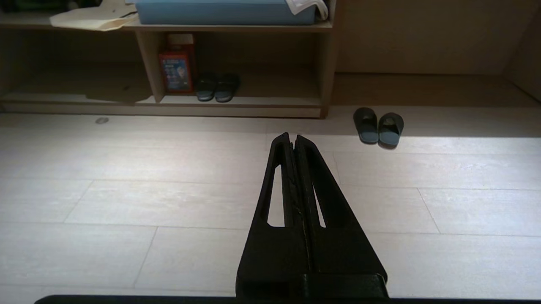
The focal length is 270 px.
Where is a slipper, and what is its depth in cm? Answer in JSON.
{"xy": [365, 118], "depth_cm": 128.7}
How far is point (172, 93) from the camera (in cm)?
138.6
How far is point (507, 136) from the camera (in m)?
1.25
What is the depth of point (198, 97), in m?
1.33
